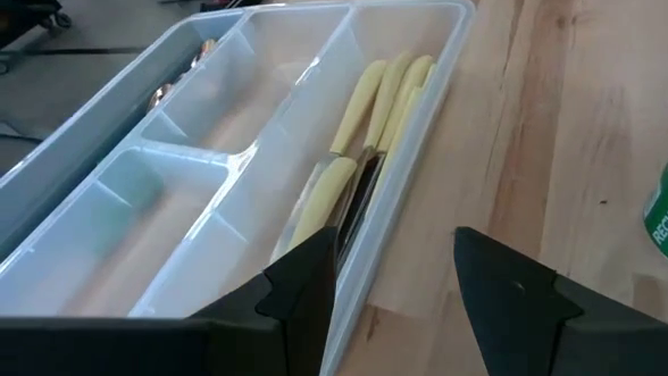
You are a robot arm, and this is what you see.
**what's the forward distance to the knives at (386,85) from the fingertips along the approach axis**
approximately 8.8 inches

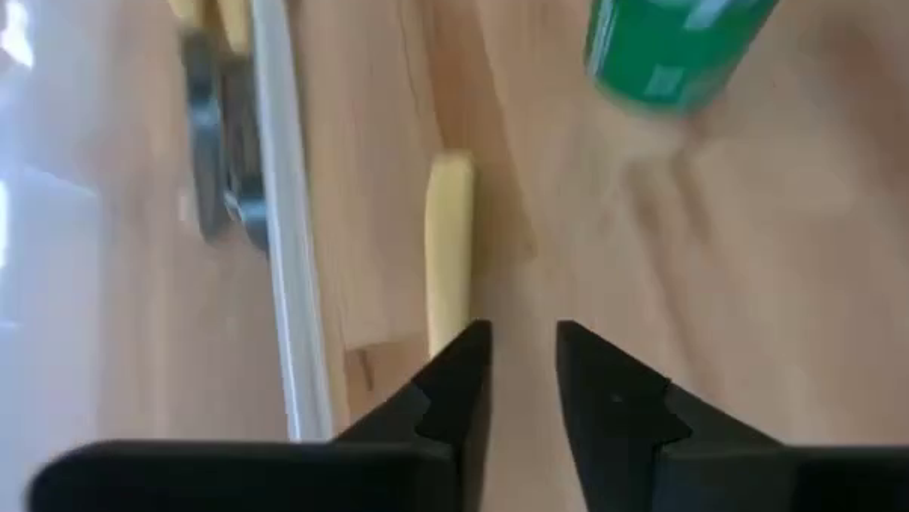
**what's the forward distance to the cream handle at (450,243) from the fingertips along the approach axis**
approximately 4.0 inches

